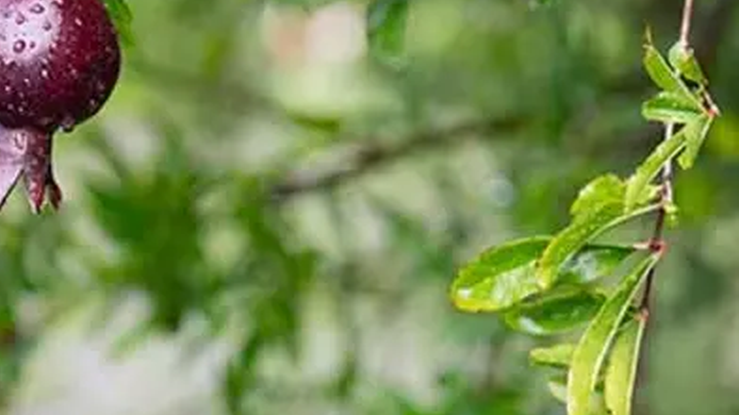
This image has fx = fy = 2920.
What is the Euclidean distance between the tree branch at (396, 153) and the dark purple fruit at (34, 72) (m)? A rough figure will do.
Answer: Close to 0.52 m.
Check which of the dark purple fruit at (34, 72) and the tree branch at (396, 153) is farther from the camera.
Answer: The tree branch, it's more distant.
Kindly provide the distance between pixel (526, 280) and pixel (78, 283). In m, please. A rough figure will do.
Answer: Around 0.49 m, point to point.
How far are pixel (508, 406) and pixel (87, 248) from each other (m)? A rough figure will do.
Answer: Around 0.18 m.
Which is closer: pixel (526, 280), pixel (87, 248)?
Answer: Pixel (526, 280), it seems.
